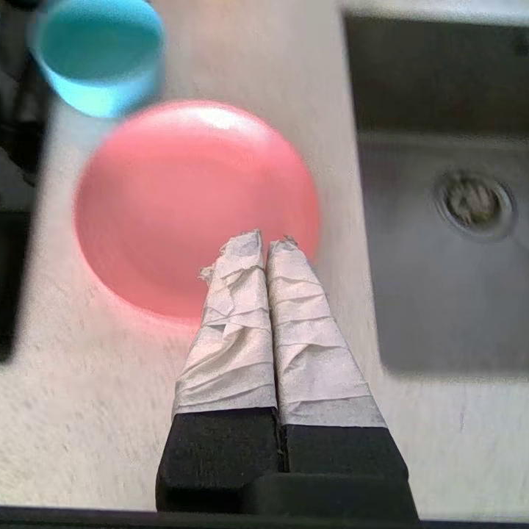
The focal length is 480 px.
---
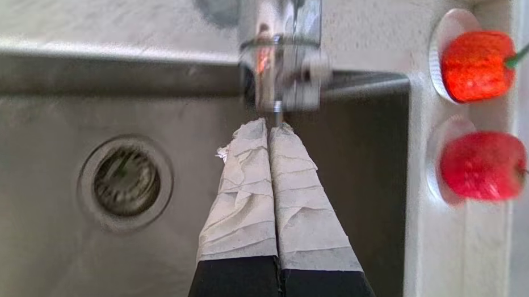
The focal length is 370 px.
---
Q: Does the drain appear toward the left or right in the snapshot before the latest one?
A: right
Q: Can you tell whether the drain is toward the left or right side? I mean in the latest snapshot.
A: left
